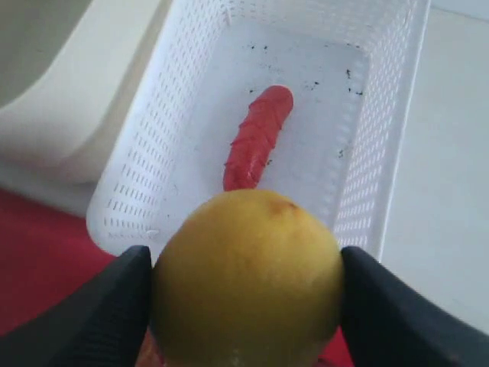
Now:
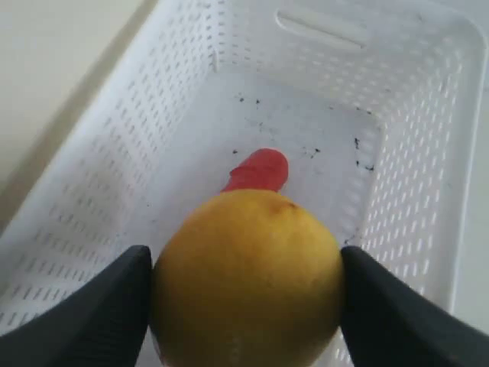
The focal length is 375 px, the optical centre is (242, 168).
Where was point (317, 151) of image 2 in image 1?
[316, 83]
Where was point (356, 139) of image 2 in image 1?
[348, 70]
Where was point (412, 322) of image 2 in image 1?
on the gripper
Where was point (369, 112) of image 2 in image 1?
[357, 46]
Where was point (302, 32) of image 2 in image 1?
out of view
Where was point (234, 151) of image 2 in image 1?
[251, 90]
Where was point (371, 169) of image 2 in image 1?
[361, 94]
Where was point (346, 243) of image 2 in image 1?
[340, 154]
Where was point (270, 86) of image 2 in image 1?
[275, 33]
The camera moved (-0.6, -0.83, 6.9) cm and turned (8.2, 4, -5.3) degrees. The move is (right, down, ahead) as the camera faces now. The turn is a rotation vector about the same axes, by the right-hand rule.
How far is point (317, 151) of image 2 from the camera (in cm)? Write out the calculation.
In image 1: (316, 83)
Lens distortion: small
Without the rotation = (316, 83) rotated by (-8.2, -4, 5.3) degrees = (293, 144)
Shift in x = 293 - 317 = -24 px
Pixels from centre = 293 - 242 = 51 px
Depth = (focal length * move right - pixels from centre * move ahead) / shift = (375 * (-0.6) - 51 * 6.9) / (-24) = (-225 - 351.9) / (-24) = -576.9 / (-24) = 24.0 cm
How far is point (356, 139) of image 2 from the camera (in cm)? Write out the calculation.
In image 1: (348, 70)
Lens distortion: small
Without the rotation = (348, 70) rotated by (-8.2, -4, 5.3) degrees = (324, 135)
Shift in x = 324 - 356 = -32 px
Pixels from centre = 324 - 242 = 82 px
Depth = (focal length * move right - pixels from centre * move ahead) / shift = (375 * (-0.6) - 82 * 6.9) / (-32) = (-225 - 565.8) / (-32) = -790.8 / (-32) = 24.7 cm
